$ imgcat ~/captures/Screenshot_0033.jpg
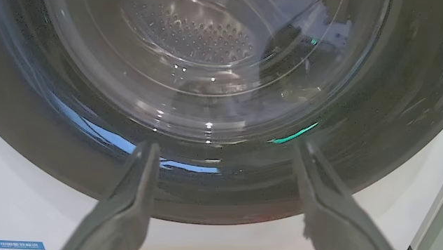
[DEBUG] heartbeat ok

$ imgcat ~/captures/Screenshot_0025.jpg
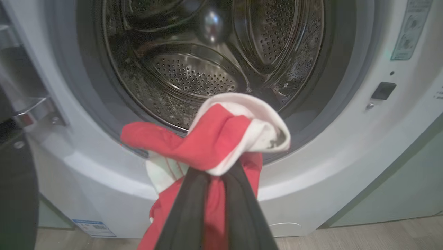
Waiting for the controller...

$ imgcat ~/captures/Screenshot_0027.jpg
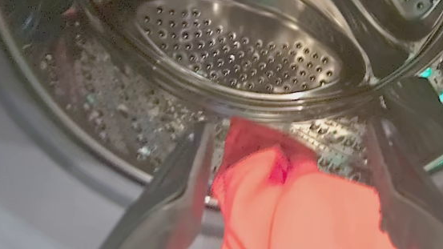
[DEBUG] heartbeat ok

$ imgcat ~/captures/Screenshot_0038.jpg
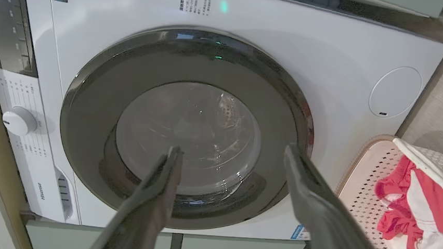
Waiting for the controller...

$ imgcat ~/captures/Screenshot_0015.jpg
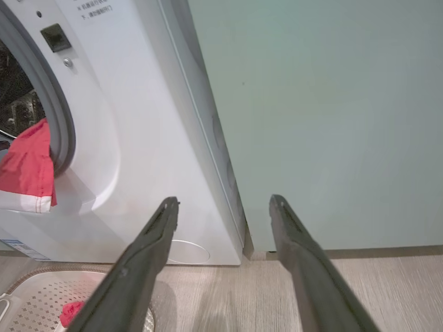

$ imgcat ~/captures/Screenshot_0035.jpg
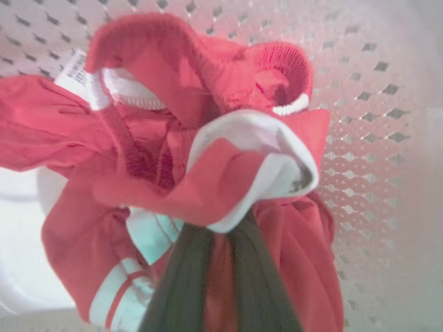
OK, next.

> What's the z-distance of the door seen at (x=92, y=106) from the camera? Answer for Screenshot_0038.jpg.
17.8 inches
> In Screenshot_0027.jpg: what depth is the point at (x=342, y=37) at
20.7 inches
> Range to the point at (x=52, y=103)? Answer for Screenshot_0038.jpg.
18.8 inches
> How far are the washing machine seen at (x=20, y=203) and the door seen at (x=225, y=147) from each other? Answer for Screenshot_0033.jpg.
10.7 inches
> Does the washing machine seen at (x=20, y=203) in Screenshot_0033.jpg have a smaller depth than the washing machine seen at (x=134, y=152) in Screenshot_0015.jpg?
Nope
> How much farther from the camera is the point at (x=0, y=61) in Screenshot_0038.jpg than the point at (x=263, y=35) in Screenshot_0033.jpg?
3.8 inches
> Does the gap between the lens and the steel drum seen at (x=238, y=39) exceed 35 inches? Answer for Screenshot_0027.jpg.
Nope
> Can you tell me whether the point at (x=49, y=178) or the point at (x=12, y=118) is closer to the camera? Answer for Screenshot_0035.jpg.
The point at (x=12, y=118)
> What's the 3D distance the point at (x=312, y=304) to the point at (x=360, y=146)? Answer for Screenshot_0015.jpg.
9.1 inches
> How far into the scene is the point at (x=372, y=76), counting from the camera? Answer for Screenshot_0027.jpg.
21.3 inches
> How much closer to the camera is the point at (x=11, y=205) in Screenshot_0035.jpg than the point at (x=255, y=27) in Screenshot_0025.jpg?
12.7 inches
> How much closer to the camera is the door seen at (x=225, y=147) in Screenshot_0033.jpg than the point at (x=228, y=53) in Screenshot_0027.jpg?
7.4 inches
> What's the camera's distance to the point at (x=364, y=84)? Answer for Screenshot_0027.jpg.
21.6 inches
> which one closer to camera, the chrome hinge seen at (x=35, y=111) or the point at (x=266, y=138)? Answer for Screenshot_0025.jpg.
The point at (x=266, y=138)
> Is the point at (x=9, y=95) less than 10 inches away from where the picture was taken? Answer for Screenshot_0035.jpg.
Yep
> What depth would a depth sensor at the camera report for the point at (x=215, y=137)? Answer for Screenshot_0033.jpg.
15.2 inches
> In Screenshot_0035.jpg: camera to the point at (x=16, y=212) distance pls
6.6 inches
